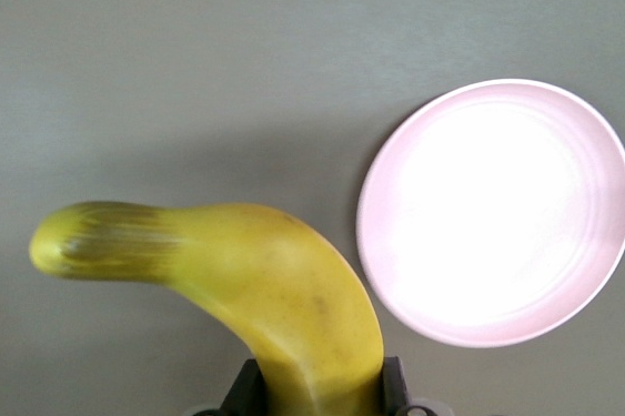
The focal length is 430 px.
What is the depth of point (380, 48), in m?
0.293
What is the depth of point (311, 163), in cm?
31.3
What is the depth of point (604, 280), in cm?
31.5
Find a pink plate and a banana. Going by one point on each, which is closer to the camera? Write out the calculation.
Pink plate: pixel (497, 202), depth ≈ 31.4 cm
Banana: pixel (249, 262), depth ≈ 10.8 cm
Depths: 10.8 < 31.4
Closer: banana
